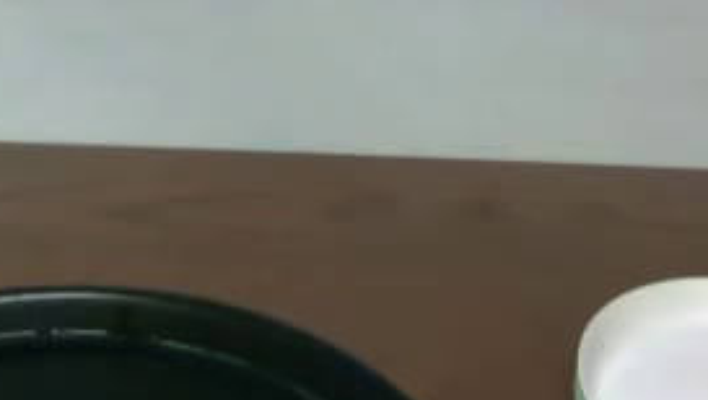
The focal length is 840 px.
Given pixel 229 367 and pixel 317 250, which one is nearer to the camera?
pixel 229 367

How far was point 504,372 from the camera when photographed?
0.396 meters

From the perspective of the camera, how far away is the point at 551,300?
45.6 cm

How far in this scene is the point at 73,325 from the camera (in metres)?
0.392

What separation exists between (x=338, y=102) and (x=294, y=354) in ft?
0.878

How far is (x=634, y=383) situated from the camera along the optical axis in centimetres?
37.7

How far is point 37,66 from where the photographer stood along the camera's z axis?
0.588 meters

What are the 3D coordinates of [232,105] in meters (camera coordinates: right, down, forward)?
(-0.086, -0.065, 0.601)

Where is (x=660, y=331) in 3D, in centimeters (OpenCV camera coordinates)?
(14.8, 6.4, 40.3)

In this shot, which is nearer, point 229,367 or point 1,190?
point 229,367

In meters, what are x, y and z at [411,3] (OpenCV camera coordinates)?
(0.038, -0.129, 0.577)

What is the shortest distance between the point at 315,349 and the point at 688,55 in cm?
37.4

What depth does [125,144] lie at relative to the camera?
61.2 cm

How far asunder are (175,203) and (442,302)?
0.192 metres

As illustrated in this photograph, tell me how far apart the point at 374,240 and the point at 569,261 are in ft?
0.379

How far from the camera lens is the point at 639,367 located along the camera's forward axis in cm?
38.5

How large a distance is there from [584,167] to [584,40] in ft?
0.300

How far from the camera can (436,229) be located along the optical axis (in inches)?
20.56

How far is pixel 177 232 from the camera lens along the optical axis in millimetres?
507

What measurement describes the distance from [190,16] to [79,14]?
0.075 meters
